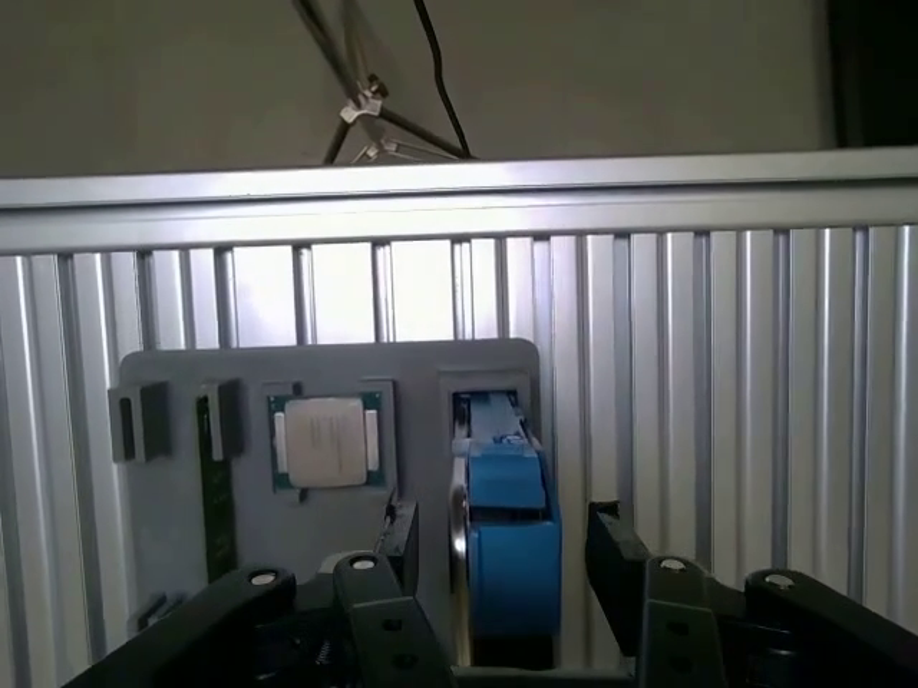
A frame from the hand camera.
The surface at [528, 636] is 0.157m above the tabletop.
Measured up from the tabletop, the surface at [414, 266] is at 0.000m.
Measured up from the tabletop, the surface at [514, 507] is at 0.153m.
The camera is 0.281m above the tabletop.
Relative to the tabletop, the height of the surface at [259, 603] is 0.195m.
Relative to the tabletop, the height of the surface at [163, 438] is 0.015m.
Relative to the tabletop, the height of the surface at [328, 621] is 0.191m.
